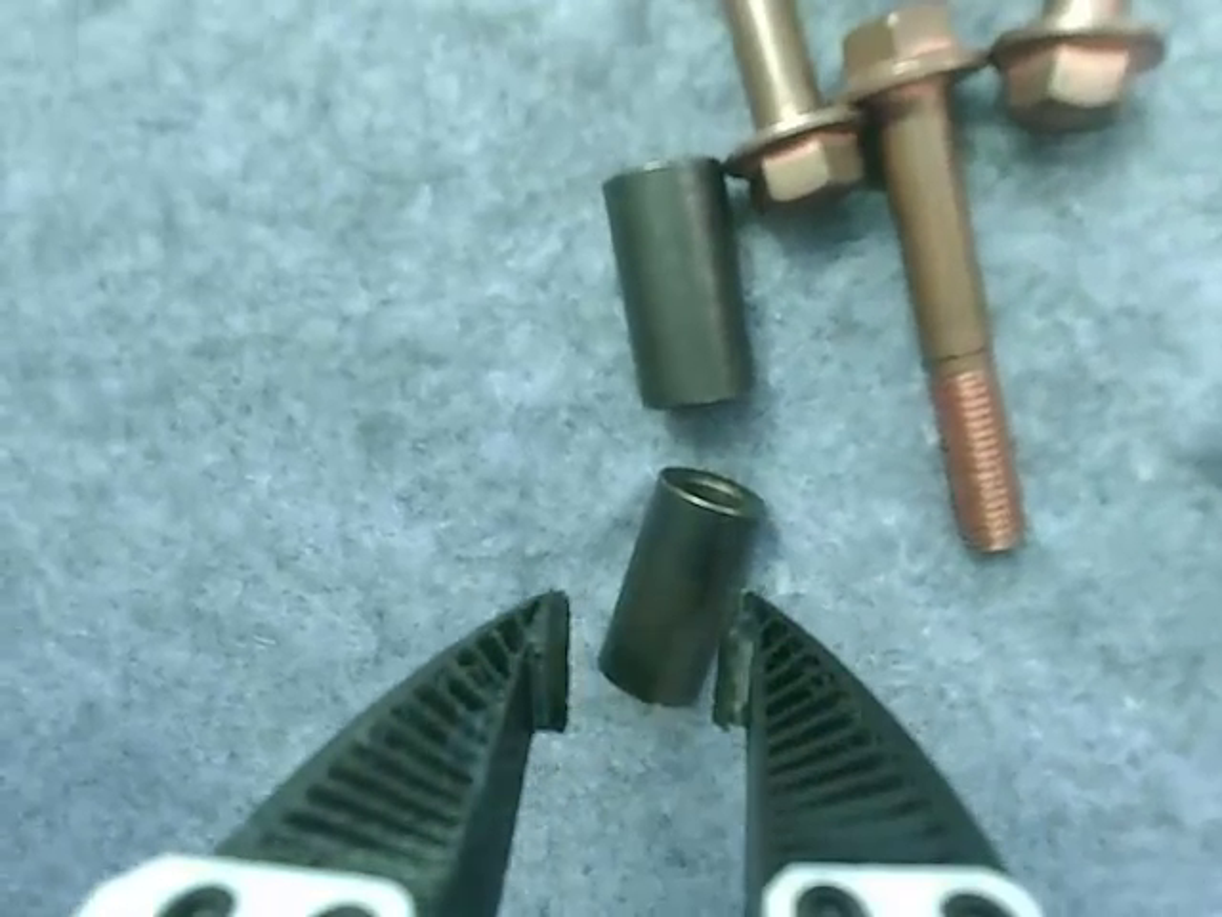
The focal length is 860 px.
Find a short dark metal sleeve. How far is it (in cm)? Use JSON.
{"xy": [669, 209], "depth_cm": 11.7}
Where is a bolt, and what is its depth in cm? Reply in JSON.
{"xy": [905, 58], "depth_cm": 10.6}
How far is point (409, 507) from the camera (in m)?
0.15
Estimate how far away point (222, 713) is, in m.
0.17
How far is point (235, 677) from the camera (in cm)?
16.9
